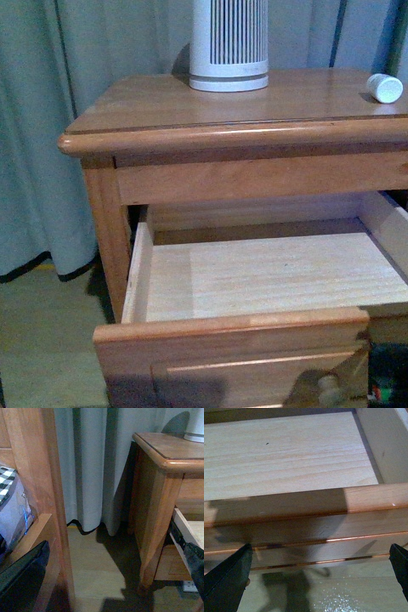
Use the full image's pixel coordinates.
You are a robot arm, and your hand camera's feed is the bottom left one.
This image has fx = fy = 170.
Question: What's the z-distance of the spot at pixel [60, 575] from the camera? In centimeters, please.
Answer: 43.3 cm

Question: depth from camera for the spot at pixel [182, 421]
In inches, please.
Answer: 26.3 in

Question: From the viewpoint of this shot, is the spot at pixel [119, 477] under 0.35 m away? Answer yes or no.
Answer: no

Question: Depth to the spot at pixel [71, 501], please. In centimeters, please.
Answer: 84.5 cm

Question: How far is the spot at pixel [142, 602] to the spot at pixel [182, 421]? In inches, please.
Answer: 27.5 in

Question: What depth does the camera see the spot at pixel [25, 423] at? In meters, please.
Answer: 0.248 m

